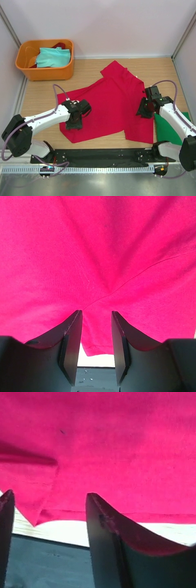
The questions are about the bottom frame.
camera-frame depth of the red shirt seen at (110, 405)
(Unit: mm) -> ~158 millimetres
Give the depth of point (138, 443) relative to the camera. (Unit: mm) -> ~176 millimetres
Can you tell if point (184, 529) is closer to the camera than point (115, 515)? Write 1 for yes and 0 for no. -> 0
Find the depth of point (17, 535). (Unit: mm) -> ~245 millimetres
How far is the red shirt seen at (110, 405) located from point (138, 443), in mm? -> ~32 millimetres
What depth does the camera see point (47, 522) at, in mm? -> ~228 millimetres
